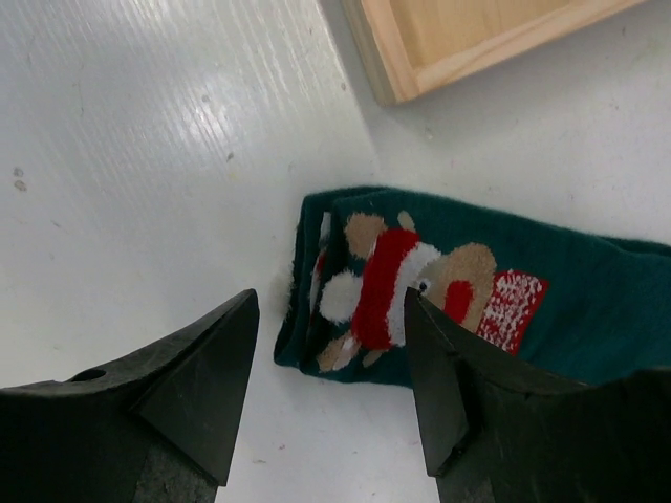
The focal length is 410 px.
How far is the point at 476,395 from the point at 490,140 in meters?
0.12

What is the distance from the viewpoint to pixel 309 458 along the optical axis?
0.20 m

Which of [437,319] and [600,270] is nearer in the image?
[437,319]

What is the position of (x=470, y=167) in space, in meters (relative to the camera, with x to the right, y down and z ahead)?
(0.050, -0.032, 0.162)

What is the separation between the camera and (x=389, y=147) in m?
0.16

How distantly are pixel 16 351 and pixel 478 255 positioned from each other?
206 mm

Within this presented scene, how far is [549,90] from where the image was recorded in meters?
0.15

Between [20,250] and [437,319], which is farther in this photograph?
[20,250]

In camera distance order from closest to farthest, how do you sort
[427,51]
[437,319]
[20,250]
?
1. [437,319]
2. [427,51]
3. [20,250]

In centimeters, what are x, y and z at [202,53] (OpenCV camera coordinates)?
(-5.1, -7.0, 14.7)

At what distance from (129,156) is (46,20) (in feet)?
0.17

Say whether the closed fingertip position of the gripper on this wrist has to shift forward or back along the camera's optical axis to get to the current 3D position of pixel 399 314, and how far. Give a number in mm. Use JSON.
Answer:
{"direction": "forward", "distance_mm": 22}

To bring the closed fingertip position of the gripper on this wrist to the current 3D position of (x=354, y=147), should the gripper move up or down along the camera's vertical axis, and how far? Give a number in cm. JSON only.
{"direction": "up", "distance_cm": 5.8}

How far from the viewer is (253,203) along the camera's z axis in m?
0.16

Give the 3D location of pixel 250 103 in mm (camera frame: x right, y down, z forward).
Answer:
(-35, -54, 152)

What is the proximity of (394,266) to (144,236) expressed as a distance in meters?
0.10

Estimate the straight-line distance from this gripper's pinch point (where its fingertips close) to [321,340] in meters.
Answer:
0.02

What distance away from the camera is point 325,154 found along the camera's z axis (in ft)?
0.52

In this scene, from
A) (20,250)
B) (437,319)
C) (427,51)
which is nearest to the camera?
(437,319)

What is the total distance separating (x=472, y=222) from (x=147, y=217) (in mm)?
128

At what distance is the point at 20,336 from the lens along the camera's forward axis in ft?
0.59

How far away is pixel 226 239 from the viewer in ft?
0.55

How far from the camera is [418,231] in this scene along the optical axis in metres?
0.16

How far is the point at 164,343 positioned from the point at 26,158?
0.12m

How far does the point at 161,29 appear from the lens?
0.14 meters

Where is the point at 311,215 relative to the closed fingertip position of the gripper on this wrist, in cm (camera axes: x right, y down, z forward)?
(-0.6, -3.1, 0.3)
